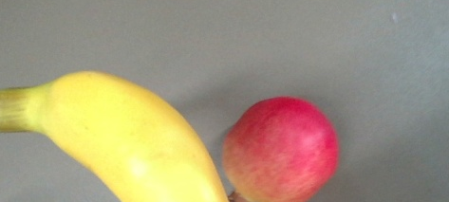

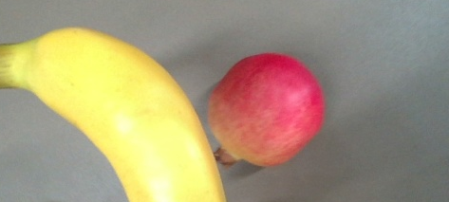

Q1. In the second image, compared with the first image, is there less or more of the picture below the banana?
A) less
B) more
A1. B

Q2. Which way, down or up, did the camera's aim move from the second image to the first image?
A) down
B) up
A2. B

